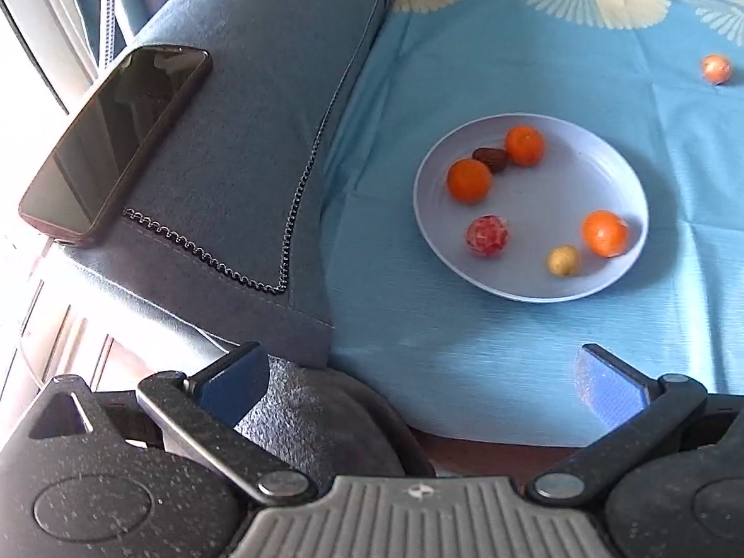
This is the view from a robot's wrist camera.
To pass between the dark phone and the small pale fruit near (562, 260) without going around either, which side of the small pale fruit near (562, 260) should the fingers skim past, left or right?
left

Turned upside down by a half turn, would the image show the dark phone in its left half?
no

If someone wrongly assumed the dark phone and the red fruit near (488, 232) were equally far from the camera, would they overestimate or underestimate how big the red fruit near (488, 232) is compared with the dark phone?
underestimate

